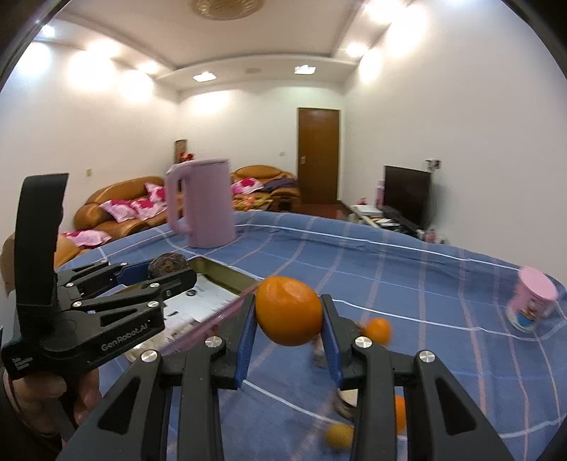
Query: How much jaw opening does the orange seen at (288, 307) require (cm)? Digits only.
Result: 3.3
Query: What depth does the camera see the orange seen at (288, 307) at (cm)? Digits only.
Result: 9.8
